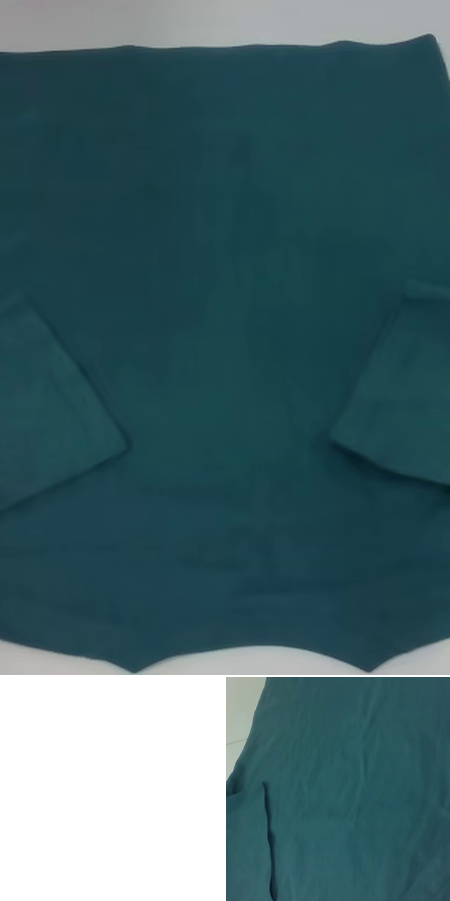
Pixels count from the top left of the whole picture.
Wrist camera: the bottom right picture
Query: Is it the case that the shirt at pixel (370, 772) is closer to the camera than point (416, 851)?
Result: Nope
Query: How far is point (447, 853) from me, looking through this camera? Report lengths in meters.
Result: 0.317 meters
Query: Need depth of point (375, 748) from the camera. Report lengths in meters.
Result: 0.418 meters
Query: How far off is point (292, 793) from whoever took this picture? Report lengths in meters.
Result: 0.481 meters
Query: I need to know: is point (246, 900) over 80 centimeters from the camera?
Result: Nope
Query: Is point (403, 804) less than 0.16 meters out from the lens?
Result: Nope
